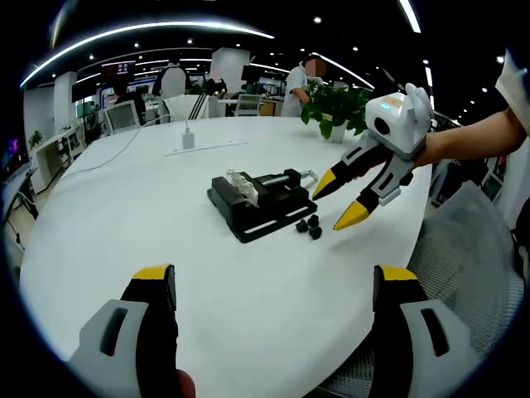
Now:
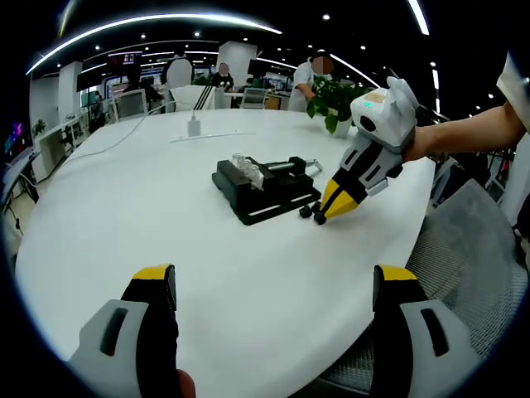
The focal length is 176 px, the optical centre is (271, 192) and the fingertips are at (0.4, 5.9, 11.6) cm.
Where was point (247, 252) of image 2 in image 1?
[244, 270]
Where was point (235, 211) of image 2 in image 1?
[231, 228]
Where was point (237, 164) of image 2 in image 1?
[231, 181]
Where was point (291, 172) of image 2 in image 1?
[286, 184]
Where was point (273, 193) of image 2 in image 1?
[268, 209]
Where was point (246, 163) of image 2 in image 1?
[240, 180]
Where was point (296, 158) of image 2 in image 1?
[291, 171]
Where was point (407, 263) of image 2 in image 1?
[407, 265]
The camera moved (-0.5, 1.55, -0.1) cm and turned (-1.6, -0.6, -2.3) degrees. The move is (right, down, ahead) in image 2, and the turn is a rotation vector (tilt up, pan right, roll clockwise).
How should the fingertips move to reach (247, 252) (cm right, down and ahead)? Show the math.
In image 1: (244, 270)
Lens distortion: too large to triangulate
Estimated depth ≈ 18.5 cm
Right of the camera ≈ -2.7 cm
Down from the camera ≈ 6.6 cm
From the fingertips = (right, down, depth) - fingertips = (-2.7, 6.6, 18.5) - (0.4, 5.9, 11.6) = (-3.1, 0.7, 6.9) cm
Between the fingers? no
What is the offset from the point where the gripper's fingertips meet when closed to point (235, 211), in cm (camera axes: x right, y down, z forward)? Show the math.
In image 1: (231, 228)
Lens distortion: too large to triangulate
Estimated depth ≈ 23.2 cm
Right of the camera = (x - centre x) * depth / focal length = (235 - 271) * 23.2 / 176 = -4.7 cm
Down from the camera = (y - centre y) * depth / focal length = (211 - 192) * 23.2 / 176 = 2.5 cm
From the fingertips = (right, down, depth) - fingertips = (-4.7, 2.5, 23.2) - (0.4, 5.9, 11.6) = (-5.1, -3.4, 11.6) cm
Between the fingers? no
